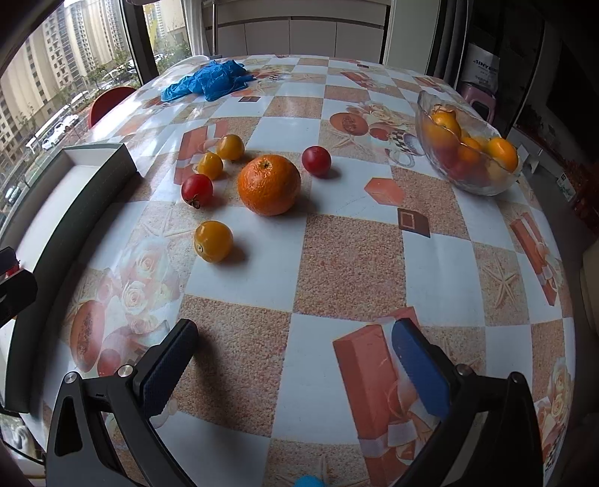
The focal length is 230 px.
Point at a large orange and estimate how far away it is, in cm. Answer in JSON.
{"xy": [269, 183], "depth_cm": 12.4}
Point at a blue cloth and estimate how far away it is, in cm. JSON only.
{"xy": [217, 80], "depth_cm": 24.5}
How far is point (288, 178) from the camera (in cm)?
12.6
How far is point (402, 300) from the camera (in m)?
0.12
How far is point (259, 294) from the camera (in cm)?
12.2
